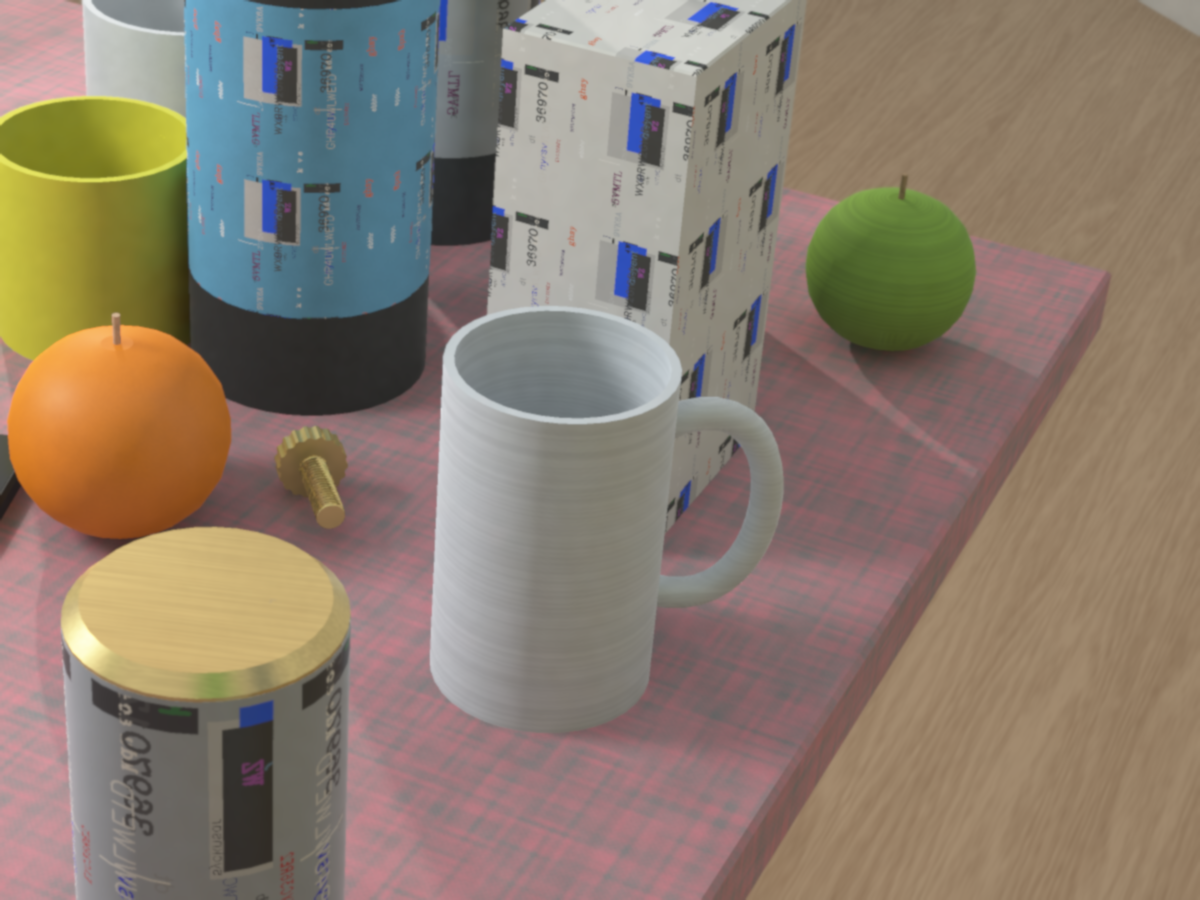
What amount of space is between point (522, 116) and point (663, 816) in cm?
22.1

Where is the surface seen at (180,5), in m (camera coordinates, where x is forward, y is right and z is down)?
(1.023, -0.184, -0.194)

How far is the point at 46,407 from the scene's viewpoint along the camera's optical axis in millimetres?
734

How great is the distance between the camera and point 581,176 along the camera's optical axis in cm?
72.8

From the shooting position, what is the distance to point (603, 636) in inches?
27.04

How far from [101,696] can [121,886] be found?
0.178 ft

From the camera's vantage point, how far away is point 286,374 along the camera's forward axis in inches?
32.93

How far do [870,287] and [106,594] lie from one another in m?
0.42

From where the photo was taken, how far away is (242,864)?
1.771 feet

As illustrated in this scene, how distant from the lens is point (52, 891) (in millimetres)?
626

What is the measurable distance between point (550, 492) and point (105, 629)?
16.5 centimetres

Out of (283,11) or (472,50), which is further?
(472,50)

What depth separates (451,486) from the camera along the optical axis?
2.213 feet

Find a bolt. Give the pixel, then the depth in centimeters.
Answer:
(314,471), 78.3 centimeters

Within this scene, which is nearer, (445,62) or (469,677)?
(469,677)

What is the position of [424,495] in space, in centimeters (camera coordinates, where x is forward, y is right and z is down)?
(80.7, -6.1, 1.6)

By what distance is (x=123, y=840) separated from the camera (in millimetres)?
538
